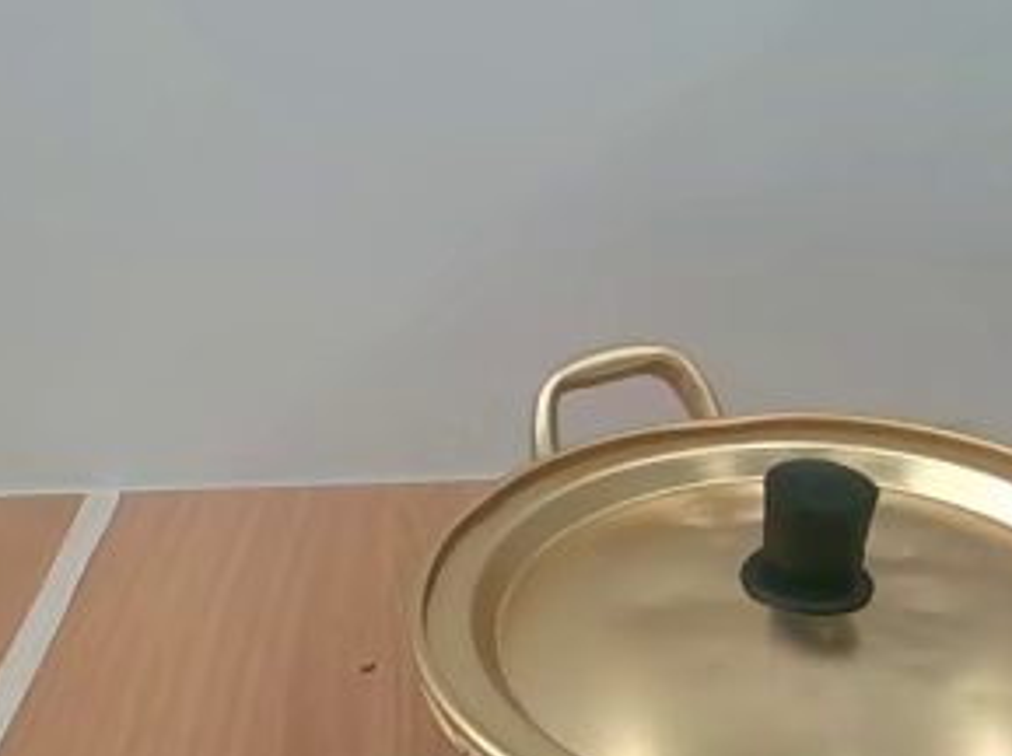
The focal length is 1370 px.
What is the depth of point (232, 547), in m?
0.464
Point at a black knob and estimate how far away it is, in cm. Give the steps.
Pixel: (807, 572)
Edge pixels: (805, 610), (816, 460)
Apparent span = √((816 − 805)² + (610 − 460)²) = 150 px
True span ≈ 3.1 cm
Depth = focal length × true span ÷ apparent span = 1370 × 3.1 ÷ 150 = 28.3 cm
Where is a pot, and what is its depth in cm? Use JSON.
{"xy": [831, 705], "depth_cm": 25.7}
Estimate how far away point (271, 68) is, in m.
0.423
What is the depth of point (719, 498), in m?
0.333
